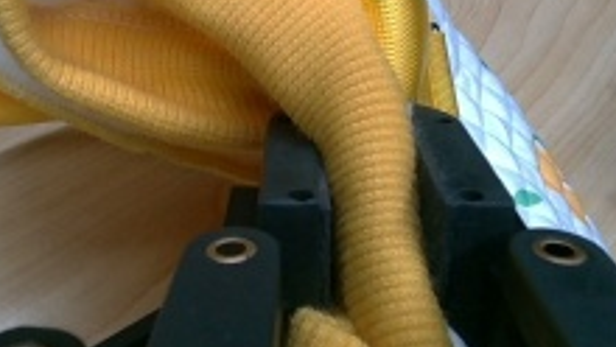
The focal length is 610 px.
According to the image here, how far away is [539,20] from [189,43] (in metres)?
0.257

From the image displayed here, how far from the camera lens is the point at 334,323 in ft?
0.262

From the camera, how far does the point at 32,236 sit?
190mm

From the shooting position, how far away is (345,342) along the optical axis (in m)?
0.077

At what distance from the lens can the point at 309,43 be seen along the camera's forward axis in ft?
0.292

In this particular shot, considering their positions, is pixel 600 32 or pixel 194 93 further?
pixel 600 32

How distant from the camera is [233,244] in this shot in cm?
7.4

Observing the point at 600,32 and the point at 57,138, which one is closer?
the point at 57,138

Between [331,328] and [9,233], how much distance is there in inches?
5.72

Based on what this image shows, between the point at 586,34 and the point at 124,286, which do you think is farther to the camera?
the point at 586,34

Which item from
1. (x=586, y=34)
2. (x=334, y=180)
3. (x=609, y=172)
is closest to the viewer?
(x=334, y=180)

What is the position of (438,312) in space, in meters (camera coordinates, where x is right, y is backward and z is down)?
(0.016, -0.079, 0.017)

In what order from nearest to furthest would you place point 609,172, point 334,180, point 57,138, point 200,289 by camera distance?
point 200,289
point 334,180
point 57,138
point 609,172

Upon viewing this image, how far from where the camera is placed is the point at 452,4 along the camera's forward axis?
30.1cm

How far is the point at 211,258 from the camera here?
0.071 m

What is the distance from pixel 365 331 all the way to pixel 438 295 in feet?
0.035

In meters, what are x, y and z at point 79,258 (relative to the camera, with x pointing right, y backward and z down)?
(-0.071, -0.190, 0.026)

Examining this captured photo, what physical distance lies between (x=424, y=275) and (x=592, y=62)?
265mm

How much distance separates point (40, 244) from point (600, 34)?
28.6 centimetres

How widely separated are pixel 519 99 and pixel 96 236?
19.0 cm

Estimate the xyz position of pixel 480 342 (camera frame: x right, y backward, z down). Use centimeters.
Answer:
(2.2, -8.2, 2.2)

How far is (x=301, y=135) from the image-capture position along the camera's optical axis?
94 mm

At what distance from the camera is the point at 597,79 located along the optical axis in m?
0.296
